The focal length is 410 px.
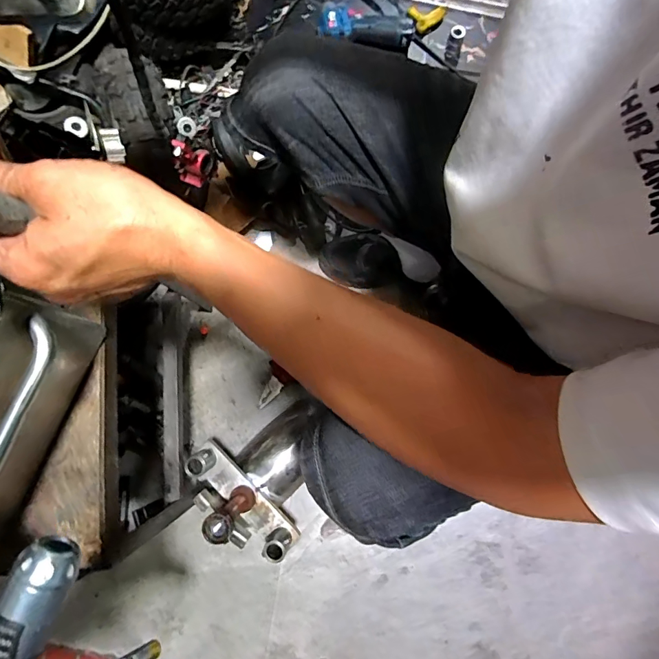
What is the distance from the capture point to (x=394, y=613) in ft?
2.404

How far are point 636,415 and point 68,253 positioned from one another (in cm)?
30.6

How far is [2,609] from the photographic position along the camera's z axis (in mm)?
217

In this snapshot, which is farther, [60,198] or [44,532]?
[44,532]

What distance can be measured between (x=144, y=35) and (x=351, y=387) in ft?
2.975

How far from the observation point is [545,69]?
264 millimetres

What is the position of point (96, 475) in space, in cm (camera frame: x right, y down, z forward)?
(-24.2, 15.2, 43.0)

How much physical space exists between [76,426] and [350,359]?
1.153 ft

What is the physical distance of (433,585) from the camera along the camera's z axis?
2.411 feet

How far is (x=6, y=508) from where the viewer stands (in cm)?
41.5

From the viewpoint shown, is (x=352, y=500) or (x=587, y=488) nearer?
(x=587, y=488)

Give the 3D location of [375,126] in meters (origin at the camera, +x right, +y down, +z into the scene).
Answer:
(0.051, -0.221, 0.451)

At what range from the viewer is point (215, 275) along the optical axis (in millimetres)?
240

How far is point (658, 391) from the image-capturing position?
0.651 feet

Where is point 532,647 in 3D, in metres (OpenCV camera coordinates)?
(0.351, 0.550, 0.716)

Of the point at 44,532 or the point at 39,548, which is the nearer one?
the point at 39,548

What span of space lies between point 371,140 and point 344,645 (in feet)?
2.638

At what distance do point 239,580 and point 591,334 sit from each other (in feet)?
2.331

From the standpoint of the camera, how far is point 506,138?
1.019 ft

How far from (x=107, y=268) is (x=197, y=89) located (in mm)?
847

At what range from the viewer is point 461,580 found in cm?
73.8

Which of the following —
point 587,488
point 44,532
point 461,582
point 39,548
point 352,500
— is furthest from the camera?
point 461,582

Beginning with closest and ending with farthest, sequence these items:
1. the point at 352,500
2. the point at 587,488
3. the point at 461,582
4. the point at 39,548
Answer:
the point at 587,488 → the point at 39,548 → the point at 352,500 → the point at 461,582
